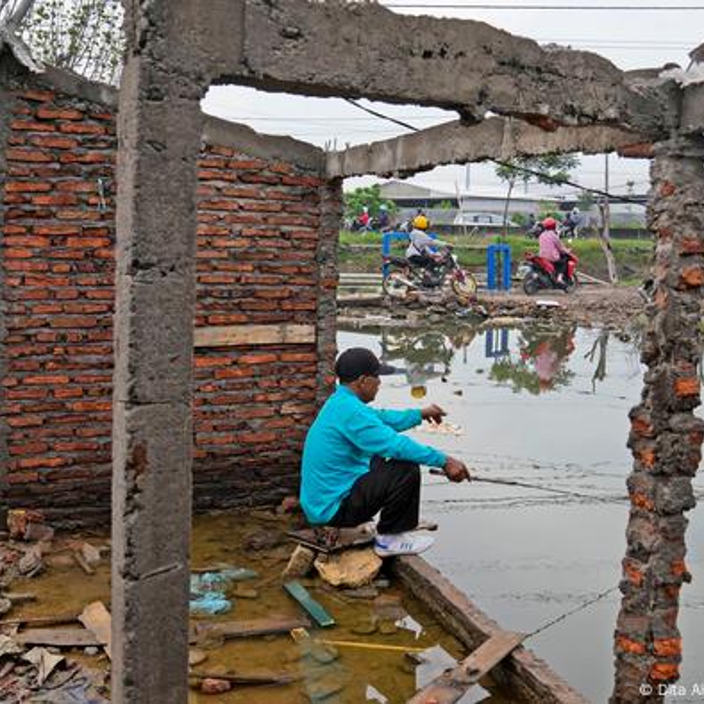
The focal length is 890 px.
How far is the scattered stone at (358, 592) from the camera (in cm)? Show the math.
Endpoints: (342, 596), (377, 588)
Actual span: about 22.5 cm
Span in the image = sqrt((377 - 342)^2 + (596 - 588)^2) = 36 px
Depth = focal length * actual span / span in the image = 890 * 22.5 / 36 = 556.2 cm
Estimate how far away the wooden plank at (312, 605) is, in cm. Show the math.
Endpoints: (288, 581), (330, 627)
Actual span: about 36.3 cm
Span in the image = sqrt((330 - 288)^2 + (627 - 581)^2) = 62 px
Depth = focal length * actual span / span in the image = 890 * 36.3 / 62 = 521.1 cm
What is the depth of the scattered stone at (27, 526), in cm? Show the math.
Endpoints: (6, 521), (43, 521)
Actual span: about 25.4 cm
Span in the image = 43 - 6 = 37 px
Depth = focal length * actual span / span in the image = 890 * 25.4 / 37 = 611.0 cm
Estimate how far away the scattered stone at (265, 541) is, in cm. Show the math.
Endpoints: (244, 543), (280, 537)
Actual span: about 25.8 cm
Span in the image = sqrt((280 - 244)^2 + (543 - 537)^2) = 36 px
Depth = focal length * actual span / span in the image = 890 * 25.8 / 36 = 637.8 cm
